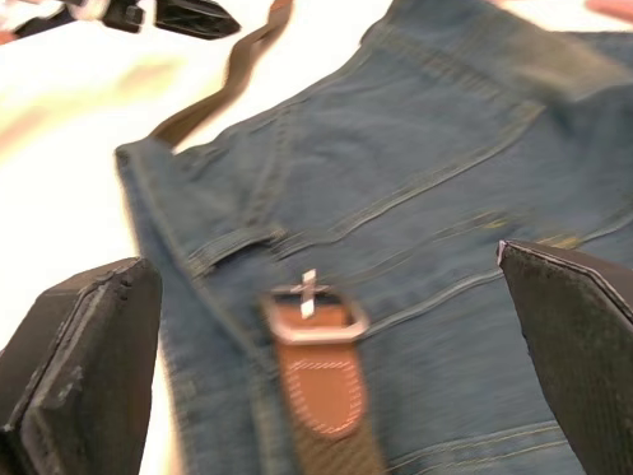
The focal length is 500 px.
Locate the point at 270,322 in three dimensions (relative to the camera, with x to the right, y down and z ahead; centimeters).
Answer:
(-1.9, 3.4, 20.2)

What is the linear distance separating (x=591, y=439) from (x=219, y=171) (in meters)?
0.280

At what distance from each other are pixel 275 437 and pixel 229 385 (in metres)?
0.032

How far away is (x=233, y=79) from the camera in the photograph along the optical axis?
1.389 feet

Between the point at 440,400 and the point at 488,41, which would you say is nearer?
the point at 440,400

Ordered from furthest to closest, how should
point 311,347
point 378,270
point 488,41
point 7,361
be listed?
point 488,41 > point 378,270 > point 311,347 > point 7,361

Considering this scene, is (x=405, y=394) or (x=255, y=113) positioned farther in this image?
(x=255, y=113)

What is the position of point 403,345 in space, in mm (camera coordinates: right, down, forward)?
(37, 47, 217)

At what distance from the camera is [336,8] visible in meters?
0.519

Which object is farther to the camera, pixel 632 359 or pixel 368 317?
pixel 368 317

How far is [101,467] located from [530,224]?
0.242 meters

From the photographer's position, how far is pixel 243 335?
220 millimetres

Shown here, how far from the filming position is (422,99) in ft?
1.185

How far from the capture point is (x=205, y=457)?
0.183 metres

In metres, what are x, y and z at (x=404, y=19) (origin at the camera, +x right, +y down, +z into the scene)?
(0.071, -0.178, 0.413)

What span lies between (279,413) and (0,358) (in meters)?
0.143

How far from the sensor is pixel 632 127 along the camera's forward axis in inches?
11.01

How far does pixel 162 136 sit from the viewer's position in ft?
1.193

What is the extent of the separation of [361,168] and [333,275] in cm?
9.3

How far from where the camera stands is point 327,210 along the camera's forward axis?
28.9 cm

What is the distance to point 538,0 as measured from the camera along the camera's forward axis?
48.6 centimetres

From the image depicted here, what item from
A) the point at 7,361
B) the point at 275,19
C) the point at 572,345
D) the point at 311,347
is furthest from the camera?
the point at 275,19

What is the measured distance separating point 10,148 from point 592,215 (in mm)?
417
